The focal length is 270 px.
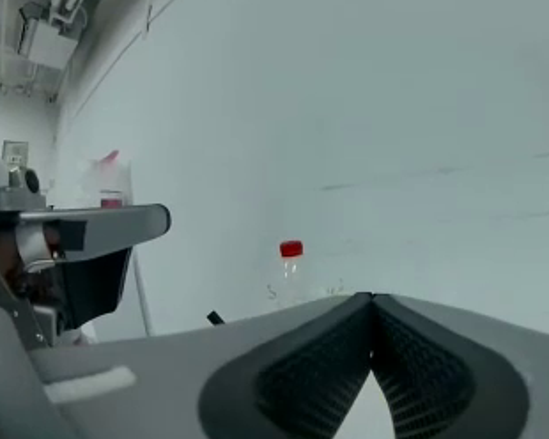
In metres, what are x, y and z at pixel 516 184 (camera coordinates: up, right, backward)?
(0.046, 0.417, -0.340)

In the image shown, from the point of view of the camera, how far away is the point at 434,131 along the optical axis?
434 mm

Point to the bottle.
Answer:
[287, 268]

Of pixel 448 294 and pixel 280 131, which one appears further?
pixel 280 131

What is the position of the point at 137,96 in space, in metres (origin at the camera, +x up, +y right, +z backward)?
(0.627, -0.791, -1.411)

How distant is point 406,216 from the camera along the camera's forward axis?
1.641 feet

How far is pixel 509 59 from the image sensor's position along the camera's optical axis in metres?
0.304

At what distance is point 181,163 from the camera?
3.517 ft

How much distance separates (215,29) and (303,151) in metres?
0.665

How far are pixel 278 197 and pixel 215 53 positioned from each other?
60.4cm

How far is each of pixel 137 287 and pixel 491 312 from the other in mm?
1573

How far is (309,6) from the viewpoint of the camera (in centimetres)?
60.7

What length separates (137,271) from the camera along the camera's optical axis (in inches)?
58.45

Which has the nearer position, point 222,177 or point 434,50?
point 434,50

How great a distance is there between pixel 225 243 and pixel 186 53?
2.591ft

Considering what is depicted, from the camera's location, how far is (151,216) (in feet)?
0.659

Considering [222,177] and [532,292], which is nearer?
[532,292]

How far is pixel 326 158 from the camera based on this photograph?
0.620 m
